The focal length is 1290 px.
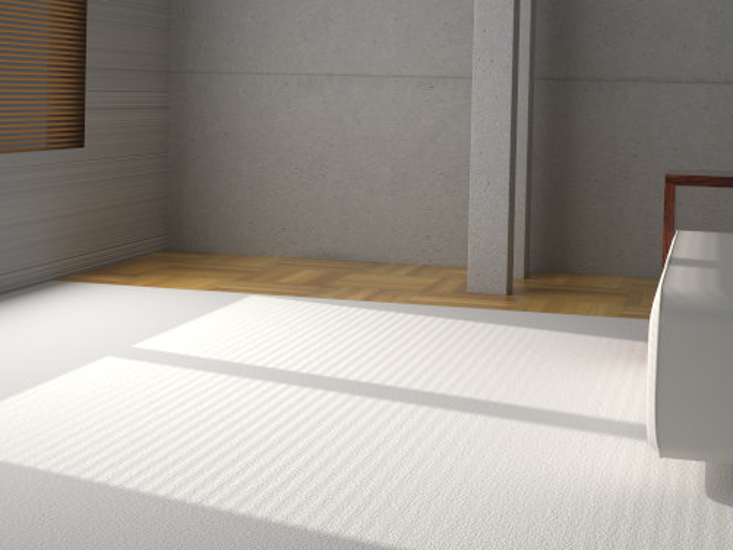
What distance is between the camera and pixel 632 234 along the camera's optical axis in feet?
23.6

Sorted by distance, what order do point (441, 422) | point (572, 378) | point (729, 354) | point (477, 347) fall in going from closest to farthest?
point (729, 354)
point (441, 422)
point (572, 378)
point (477, 347)

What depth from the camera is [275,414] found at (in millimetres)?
4055

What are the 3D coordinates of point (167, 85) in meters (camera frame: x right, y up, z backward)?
(-1.21, 1.15, -7.79)

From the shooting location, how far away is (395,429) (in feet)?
12.8

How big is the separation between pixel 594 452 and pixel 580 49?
390cm

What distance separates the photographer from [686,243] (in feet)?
14.1

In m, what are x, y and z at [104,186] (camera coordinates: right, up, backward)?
(-1.43, 0.49, -7.09)

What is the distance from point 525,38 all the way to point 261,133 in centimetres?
176

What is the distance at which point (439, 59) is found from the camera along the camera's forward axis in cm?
736

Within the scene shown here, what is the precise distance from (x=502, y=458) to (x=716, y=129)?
393 centimetres

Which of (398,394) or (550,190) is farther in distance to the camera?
(550,190)

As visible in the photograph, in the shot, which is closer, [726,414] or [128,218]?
[726,414]

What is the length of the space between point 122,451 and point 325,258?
4.13m

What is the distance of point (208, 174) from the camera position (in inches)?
308

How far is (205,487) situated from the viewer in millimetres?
3322

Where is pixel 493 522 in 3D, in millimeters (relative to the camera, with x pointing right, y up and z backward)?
(297, -572, -3102)

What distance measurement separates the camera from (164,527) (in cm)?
303

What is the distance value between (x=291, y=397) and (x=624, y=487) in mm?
1275

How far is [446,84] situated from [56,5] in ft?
7.29

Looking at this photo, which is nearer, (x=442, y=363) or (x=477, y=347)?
(x=442, y=363)

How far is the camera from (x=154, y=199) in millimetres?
7736

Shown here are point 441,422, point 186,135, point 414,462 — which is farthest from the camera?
point 186,135
